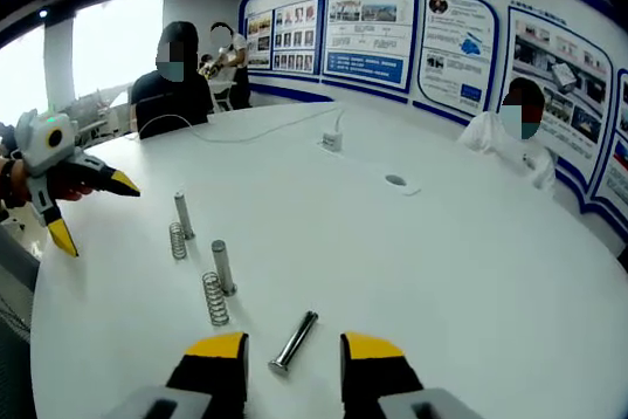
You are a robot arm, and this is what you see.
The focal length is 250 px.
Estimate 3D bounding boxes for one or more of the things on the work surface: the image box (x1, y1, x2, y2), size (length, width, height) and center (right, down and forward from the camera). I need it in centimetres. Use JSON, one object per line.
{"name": "metal pin", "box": [212, 240, 237, 296], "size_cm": [1.1, 0.9, 5.8], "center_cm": [-7.5, 5.2, 19.3]}

